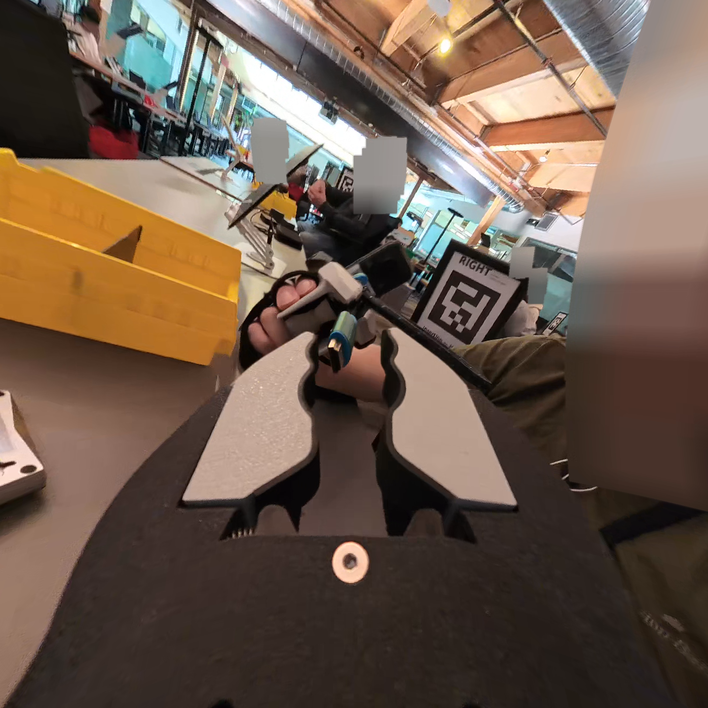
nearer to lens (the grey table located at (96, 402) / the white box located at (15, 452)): white box
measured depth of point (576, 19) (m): 1.918
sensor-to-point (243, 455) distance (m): 0.071
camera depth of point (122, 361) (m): 0.315
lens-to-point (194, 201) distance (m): 1.174
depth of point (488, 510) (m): 0.062
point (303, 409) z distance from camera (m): 0.085
